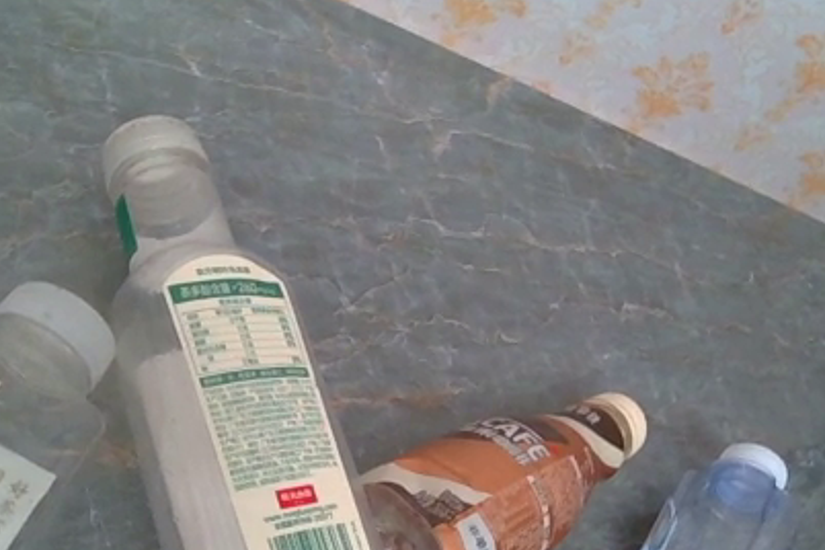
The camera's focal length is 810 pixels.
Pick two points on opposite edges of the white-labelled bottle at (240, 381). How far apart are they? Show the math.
Physical size ≈ 6.4 cm
Edge pixels: (128, 410), (313, 363)
Size in the image = √((313 − 128)² + (410 − 363)²) = 191 px
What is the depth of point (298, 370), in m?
0.263
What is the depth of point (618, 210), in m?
0.489
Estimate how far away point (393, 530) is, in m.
0.275
